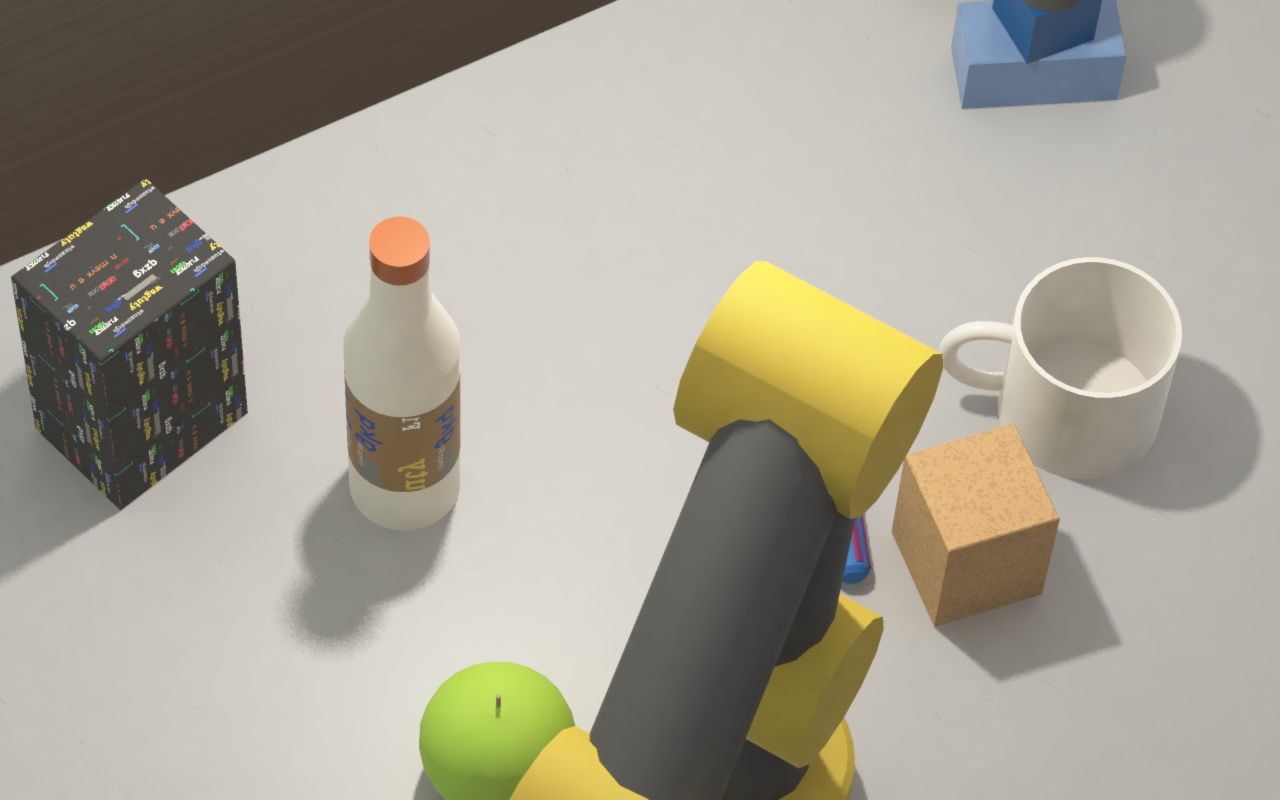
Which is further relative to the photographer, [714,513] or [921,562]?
[921,562]

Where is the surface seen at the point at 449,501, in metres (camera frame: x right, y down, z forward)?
(-0.102, 0.055, 2.244)

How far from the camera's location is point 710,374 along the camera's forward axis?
1848 millimetres

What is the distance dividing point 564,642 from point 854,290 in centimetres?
27.9

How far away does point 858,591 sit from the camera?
2235 mm

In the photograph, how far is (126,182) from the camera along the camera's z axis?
2878mm

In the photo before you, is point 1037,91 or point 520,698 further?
point 1037,91

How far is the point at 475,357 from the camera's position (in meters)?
2.31

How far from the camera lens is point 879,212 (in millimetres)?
2368

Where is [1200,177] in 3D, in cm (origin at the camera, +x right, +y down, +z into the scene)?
(32.0, -12.7, 238.9)

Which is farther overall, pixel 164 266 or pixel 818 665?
pixel 164 266

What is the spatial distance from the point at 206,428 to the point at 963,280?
1.420 ft

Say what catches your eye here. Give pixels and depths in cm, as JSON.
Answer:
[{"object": "mug", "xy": [1081, 365], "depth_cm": 231.3}, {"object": "block", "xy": [1038, 81], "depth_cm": 239.2}]

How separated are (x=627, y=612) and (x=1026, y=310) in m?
0.27

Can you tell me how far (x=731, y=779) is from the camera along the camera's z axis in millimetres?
2104

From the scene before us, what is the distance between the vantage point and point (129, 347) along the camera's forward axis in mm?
2132

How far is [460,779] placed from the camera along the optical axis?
2.11m

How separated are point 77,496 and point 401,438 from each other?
0.20 metres
